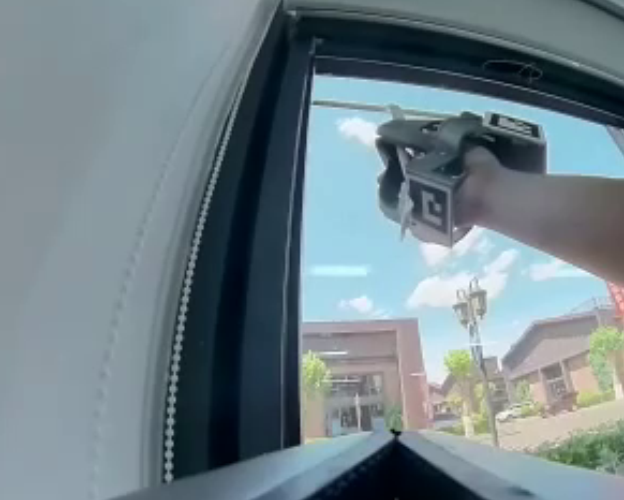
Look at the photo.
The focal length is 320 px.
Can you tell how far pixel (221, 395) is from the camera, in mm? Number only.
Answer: 197
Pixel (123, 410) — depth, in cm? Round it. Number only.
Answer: 14
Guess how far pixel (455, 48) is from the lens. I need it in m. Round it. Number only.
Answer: 0.46
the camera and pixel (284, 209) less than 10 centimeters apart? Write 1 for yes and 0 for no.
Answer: 0
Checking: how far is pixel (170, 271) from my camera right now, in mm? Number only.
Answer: 207
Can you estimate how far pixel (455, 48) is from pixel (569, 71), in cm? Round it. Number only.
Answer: 24
